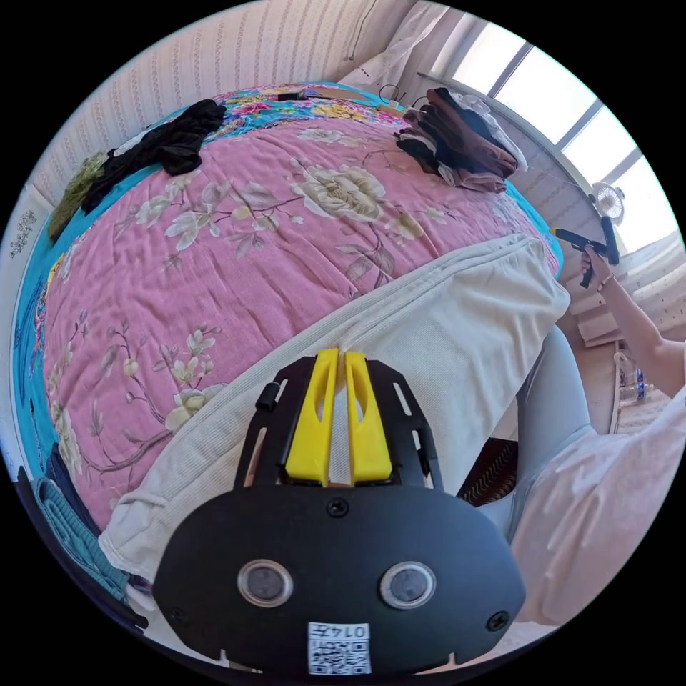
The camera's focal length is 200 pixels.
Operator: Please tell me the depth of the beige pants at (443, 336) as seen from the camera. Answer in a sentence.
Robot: Measured from the camera, the beige pants at (443, 336) is 23.6 cm away.
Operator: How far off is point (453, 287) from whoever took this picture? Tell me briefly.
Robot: The camera is separated from point (453, 287) by 25.8 cm.
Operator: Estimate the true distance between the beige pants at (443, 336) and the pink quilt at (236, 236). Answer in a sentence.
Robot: A string stretched from the beige pants at (443, 336) to the pink quilt at (236, 236) would measure 31.7 cm.
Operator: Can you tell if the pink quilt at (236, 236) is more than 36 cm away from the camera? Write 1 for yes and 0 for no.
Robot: 0
